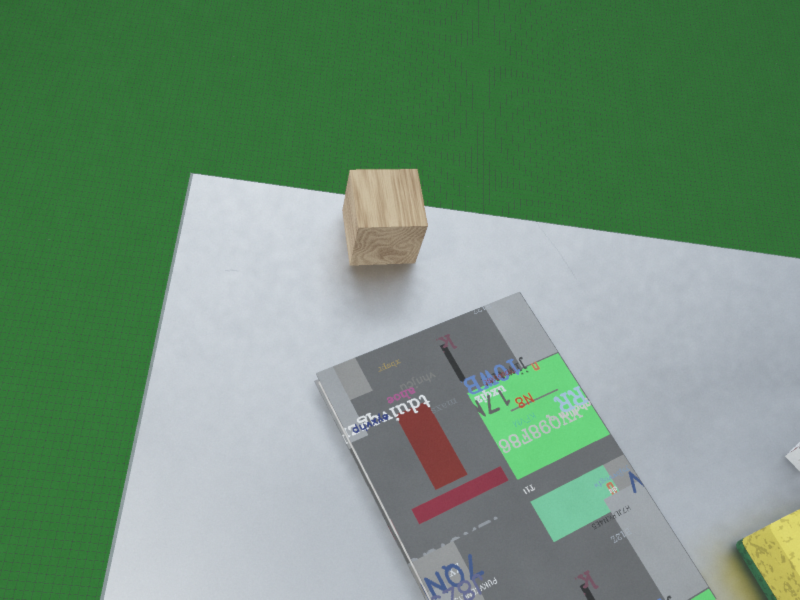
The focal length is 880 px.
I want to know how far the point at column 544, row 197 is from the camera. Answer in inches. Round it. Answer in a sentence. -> It's 70 inches away.
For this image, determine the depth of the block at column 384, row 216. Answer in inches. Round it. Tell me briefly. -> About 19 inches from the camera.
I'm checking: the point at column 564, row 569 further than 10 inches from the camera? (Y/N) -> Y
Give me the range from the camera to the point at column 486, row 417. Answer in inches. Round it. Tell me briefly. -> About 19 inches.
